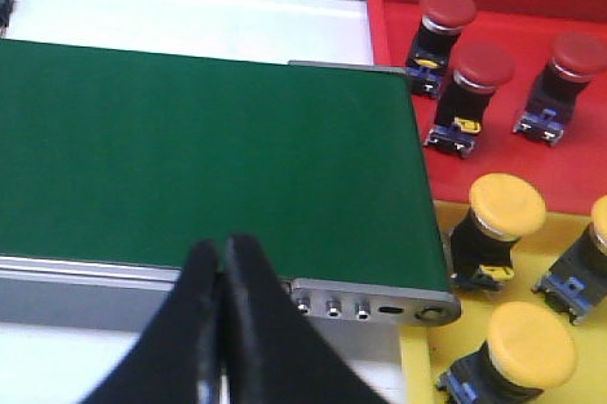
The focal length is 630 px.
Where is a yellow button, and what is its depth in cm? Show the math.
Location: (531, 347)
Endpoints: (488, 345), (574, 345)
Span in pixels = 574 − 488 = 86 px
True span ≈ 3.5 cm
Depth = focal length × true span / span in pixels = 630 × 3.5 / 86 = 25.6 cm
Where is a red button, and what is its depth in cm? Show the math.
Location: (448, 7)
Endpoints: (421, 7), (475, 7)
Span in pixels = 475 − 421 = 54 px
True span ≈ 3.6 cm
Depth = focal length × true span / span in pixels = 630 × 3.6 / 54 = 42.0 cm
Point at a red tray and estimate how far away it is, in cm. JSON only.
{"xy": [526, 5], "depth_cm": 55.0}
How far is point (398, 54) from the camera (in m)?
0.515
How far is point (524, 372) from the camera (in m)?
0.268
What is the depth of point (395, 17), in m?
0.547
